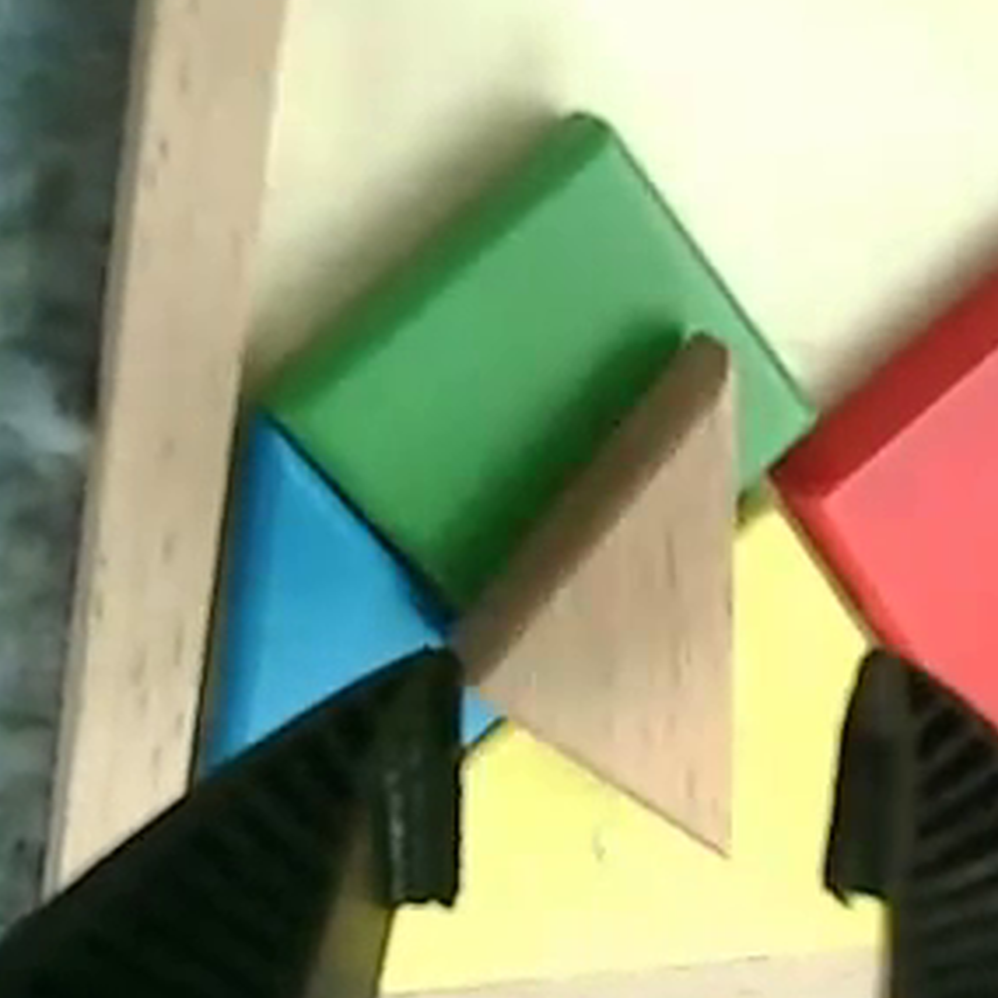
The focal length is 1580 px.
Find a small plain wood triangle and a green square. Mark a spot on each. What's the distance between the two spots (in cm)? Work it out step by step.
Small plain wood triangle: pixel (593, 642), depth ~ 12.5 cm
Green square: pixel (470, 386), depth ~ 12.7 cm
Gap in the image plane ~ 2.3 cm
Depth gap = 12.7 - 12.5 = 0.2 cm
Total distance = sqrt(gap in the image plane**2 + depth gap**2) = sqrt(2.3**2 + 0.2**2) = 2.3 cm
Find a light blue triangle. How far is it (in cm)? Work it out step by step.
Position in the image: (320, 607)
Edge pixels: (225, 592), (447, 617)
Span in pixels = sqrt((447 - 225)**2 + (617 - 592)**2) = 223 px
Physical span ~ 1.9 cm
Depth = focal length * physical span / span in pixels = 1580 * 1.9 / 223 = 13.5 cm
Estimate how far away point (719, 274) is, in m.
0.135
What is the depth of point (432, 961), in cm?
14.8
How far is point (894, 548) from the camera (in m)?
0.149
